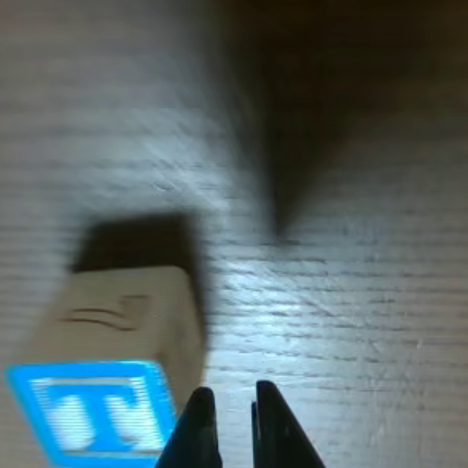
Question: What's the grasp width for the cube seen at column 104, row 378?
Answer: Just about 0.041 m.

